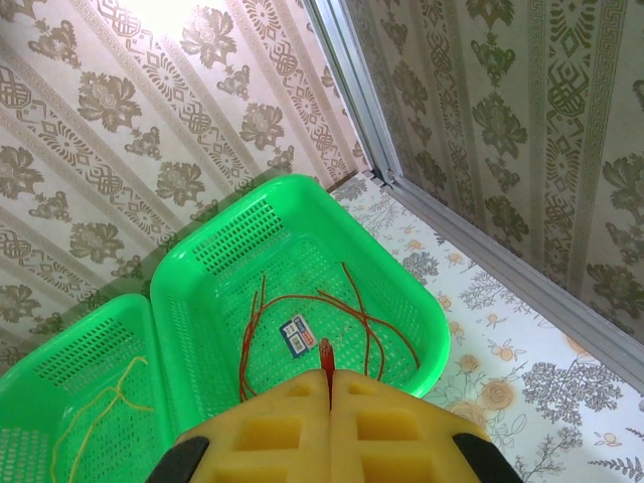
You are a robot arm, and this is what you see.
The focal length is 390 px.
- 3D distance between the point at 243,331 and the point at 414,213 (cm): 29.8
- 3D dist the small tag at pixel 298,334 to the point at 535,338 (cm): 26.9
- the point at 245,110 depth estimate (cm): 53.7
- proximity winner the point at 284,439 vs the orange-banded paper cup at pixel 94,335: no orange-banded paper cup visible
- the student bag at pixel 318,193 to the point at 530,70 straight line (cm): no student bag in this image
